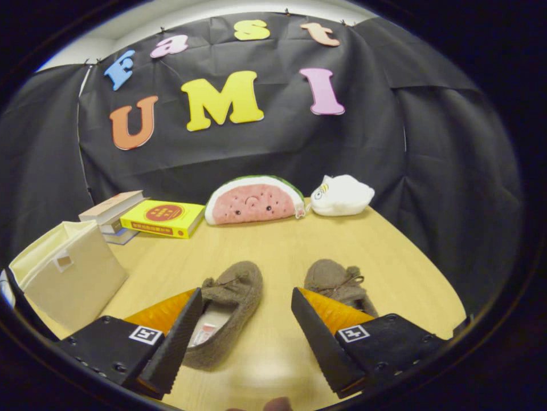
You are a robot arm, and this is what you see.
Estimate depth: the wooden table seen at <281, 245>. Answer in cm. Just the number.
43.8
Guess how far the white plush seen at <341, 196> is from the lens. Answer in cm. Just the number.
51.8
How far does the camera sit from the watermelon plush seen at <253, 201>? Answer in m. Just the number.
0.536
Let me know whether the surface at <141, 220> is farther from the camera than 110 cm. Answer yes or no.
no
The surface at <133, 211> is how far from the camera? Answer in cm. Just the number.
50.8
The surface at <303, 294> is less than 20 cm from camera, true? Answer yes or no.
yes
